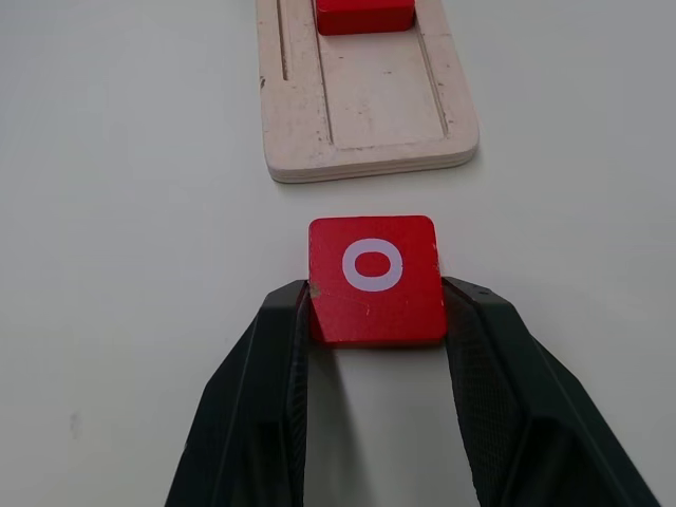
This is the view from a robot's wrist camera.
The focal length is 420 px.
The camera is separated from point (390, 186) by 11.2 cm.
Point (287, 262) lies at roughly 10.6 cm from the camera.
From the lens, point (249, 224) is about 10.8 cm away.
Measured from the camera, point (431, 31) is 12.5 cm away.
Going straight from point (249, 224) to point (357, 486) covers 6.6 cm.
